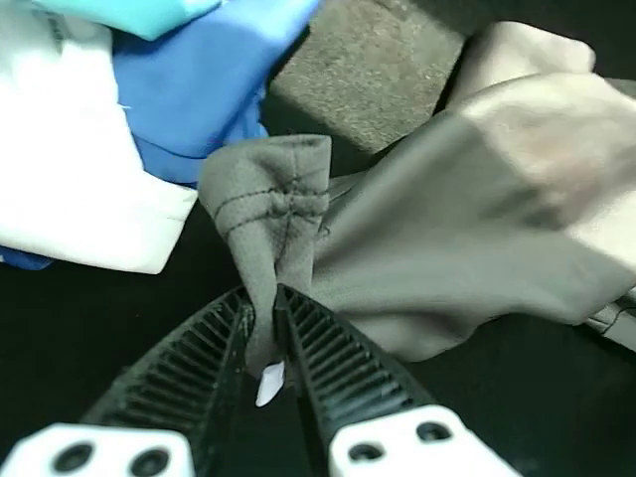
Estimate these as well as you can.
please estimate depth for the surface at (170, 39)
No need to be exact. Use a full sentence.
In camera coordinates, the surface at (170, 39) has a depth of 0.18 metres.
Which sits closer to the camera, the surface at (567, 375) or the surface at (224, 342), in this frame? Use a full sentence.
In the depth comparison of the surface at (567, 375) and the surface at (224, 342), the closer one is the surface at (224, 342).
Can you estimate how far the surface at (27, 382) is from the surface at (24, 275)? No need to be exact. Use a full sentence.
The surface at (24, 275) and the surface at (27, 382) are 0.07 metres apart.
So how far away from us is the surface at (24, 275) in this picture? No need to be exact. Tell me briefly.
The surface at (24, 275) is at a depth of 0.24 metres.
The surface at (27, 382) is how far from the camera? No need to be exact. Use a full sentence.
Along the camera's viewing axis, the surface at (27, 382) is 0.26 metres out.
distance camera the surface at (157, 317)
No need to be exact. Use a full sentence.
The range from the camera to the surface at (157, 317) is 0.26 metres.
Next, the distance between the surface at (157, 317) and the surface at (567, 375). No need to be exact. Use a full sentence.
The surface at (157, 317) and the surface at (567, 375) sit about 0.28 metres from each other.
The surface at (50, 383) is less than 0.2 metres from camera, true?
No.
